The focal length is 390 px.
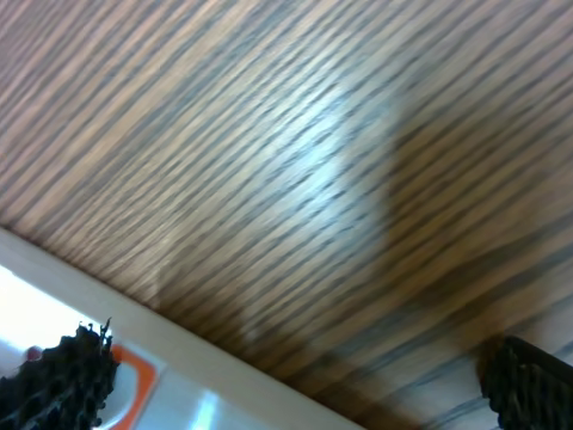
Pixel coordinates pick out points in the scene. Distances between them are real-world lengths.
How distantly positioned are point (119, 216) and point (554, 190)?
117 mm

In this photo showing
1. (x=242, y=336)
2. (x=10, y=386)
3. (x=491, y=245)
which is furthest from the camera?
(x=242, y=336)

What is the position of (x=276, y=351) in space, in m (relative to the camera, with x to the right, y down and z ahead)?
(-0.003, 0.039, 0.111)

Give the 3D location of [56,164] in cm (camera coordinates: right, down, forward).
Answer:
(-7.1, -1.6, 12.3)

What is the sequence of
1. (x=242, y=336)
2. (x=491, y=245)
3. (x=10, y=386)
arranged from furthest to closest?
(x=242, y=336), (x=491, y=245), (x=10, y=386)

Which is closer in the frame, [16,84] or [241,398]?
[241,398]

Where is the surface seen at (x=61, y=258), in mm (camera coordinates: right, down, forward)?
(-72, 14, 128)

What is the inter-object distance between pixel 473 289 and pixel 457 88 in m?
0.049

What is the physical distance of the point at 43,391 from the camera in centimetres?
7.2

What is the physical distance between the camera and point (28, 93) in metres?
0.123

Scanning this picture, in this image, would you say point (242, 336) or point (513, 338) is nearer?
point (513, 338)

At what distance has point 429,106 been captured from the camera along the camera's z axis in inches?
3.58

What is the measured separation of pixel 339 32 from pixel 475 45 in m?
0.032

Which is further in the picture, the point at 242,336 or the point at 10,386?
the point at 242,336

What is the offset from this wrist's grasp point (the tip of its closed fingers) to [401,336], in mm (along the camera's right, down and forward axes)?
(25, -2, 6)

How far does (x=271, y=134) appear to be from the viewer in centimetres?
10.3

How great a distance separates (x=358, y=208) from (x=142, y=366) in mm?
69

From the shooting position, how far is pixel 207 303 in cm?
11.5

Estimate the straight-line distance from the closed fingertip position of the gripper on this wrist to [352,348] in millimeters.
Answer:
16

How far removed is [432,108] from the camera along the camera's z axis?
0.091 meters

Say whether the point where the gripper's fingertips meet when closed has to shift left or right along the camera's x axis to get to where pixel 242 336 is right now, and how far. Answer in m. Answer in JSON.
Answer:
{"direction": "left", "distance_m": 0.018}

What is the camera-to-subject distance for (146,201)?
0.116 meters

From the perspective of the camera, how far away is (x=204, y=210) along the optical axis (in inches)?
4.39

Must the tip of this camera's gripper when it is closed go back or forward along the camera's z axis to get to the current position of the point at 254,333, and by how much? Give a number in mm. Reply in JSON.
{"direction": "forward", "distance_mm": 18}

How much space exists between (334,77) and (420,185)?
0.114 ft

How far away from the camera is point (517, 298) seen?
0.091m
